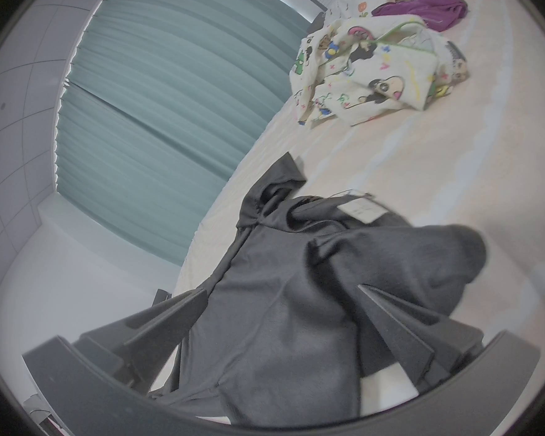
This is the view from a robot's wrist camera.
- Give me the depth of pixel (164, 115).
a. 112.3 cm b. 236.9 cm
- a
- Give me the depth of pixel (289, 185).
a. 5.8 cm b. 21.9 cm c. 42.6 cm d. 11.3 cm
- b
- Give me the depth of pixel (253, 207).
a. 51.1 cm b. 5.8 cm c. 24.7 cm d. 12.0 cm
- c
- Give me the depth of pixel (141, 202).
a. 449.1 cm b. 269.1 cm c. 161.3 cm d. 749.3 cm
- c
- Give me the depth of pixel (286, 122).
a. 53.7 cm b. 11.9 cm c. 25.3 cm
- a
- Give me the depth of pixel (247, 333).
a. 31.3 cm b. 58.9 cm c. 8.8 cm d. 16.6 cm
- d
